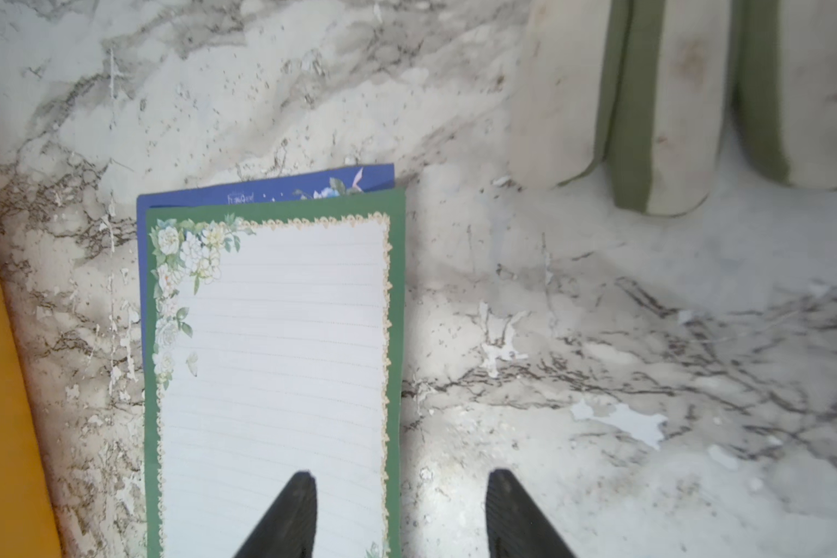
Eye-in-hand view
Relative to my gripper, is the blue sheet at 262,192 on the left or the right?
Left.
